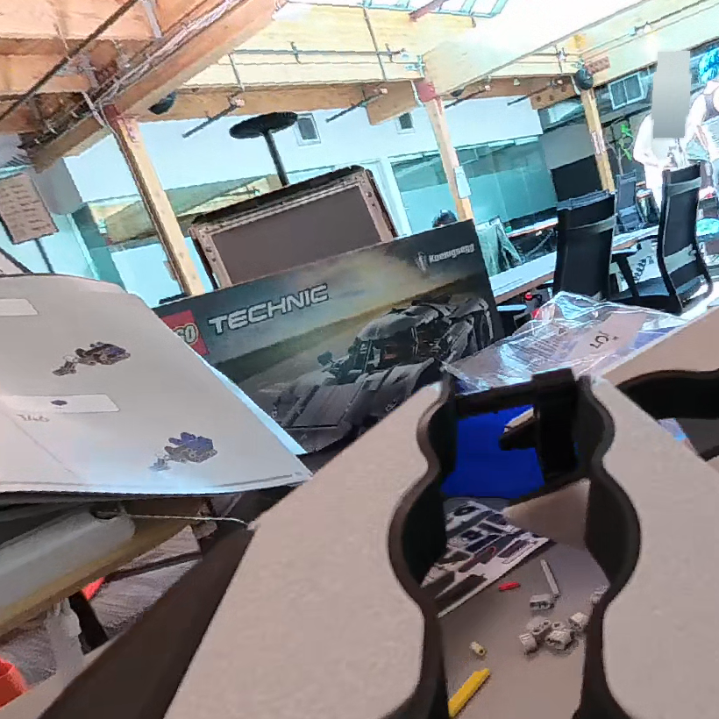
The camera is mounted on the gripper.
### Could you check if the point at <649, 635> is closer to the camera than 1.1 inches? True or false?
false

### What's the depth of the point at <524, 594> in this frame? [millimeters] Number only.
473

